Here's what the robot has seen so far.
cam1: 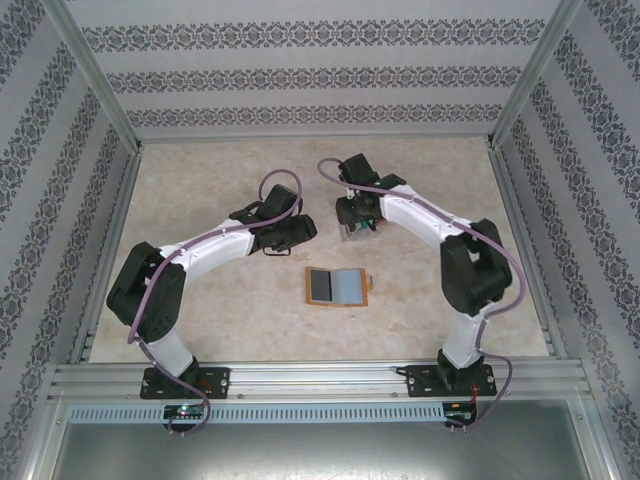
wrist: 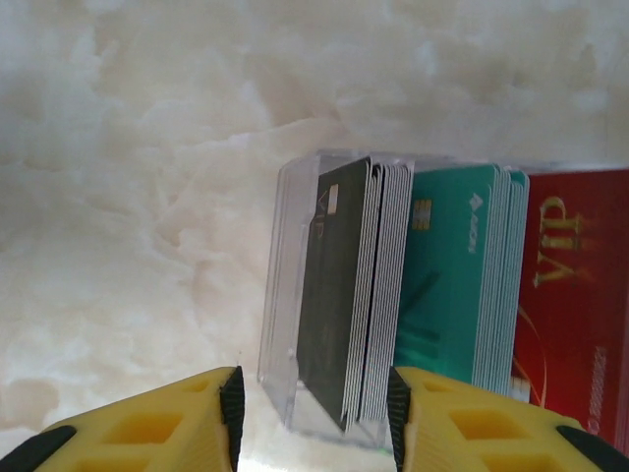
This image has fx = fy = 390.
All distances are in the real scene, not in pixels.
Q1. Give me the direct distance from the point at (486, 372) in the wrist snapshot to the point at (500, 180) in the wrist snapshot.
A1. 5.9 centimeters

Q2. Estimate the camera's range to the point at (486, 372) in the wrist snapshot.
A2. 11.8 centimeters

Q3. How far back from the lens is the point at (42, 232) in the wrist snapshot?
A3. 18.7 centimeters

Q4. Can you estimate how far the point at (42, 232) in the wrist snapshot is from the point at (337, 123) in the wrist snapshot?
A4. 15.3 centimeters

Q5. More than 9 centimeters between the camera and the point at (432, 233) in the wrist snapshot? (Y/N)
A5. Y

